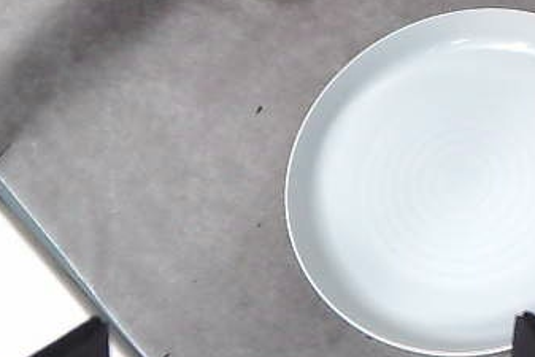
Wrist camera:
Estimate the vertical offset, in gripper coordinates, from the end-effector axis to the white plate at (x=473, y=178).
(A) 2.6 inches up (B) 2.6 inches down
B
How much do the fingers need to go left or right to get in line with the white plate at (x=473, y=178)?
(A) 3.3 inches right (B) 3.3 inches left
A
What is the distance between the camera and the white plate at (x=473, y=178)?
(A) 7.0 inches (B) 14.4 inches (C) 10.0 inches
B
